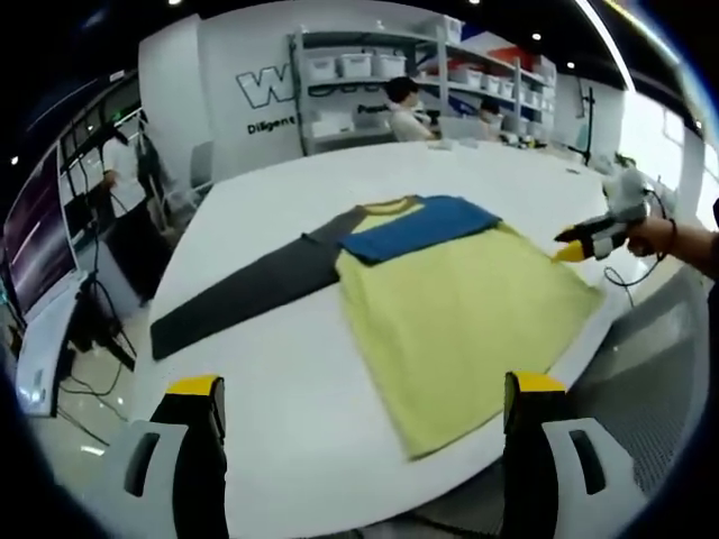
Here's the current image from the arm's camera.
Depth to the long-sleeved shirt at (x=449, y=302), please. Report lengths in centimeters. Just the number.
27.8
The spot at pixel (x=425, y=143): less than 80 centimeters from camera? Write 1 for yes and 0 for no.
0
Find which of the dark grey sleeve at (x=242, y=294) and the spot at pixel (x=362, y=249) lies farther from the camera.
spot at pixel (x=362, y=249)
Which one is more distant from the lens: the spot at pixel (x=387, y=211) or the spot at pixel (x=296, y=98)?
spot at pixel (x=296, y=98)
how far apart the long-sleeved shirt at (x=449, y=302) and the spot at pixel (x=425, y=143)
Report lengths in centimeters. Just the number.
113.2
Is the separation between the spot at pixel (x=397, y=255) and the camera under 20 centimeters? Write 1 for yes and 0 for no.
0
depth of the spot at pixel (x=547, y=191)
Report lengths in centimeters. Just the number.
58.1
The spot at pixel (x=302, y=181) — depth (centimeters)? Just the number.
70.1
